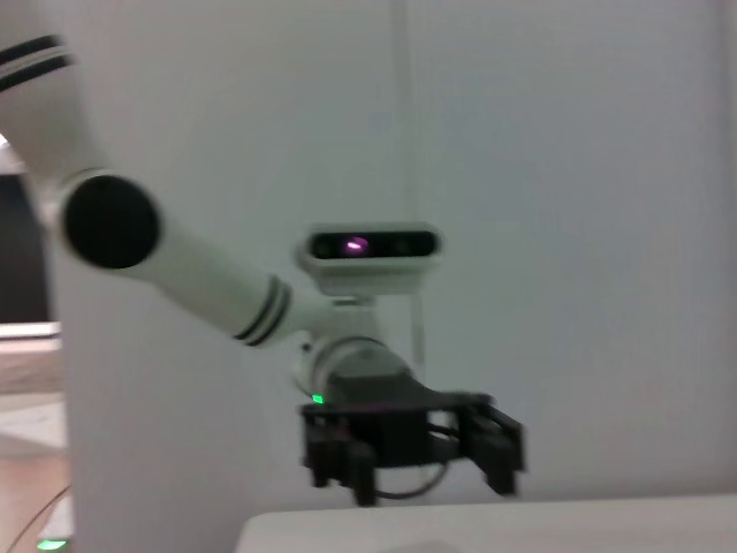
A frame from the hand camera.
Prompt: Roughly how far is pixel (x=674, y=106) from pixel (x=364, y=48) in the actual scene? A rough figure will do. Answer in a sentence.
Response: My estimate is 325 mm.

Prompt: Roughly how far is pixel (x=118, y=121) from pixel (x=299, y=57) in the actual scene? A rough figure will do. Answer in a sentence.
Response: My estimate is 192 mm.

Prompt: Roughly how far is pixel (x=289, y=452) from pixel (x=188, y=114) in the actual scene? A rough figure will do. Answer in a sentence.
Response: My estimate is 358 mm.

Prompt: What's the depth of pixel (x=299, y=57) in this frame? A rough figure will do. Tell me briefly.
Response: About 699 mm.

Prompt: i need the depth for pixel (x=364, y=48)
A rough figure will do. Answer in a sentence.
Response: Pixel (x=364, y=48) sits about 701 mm away.

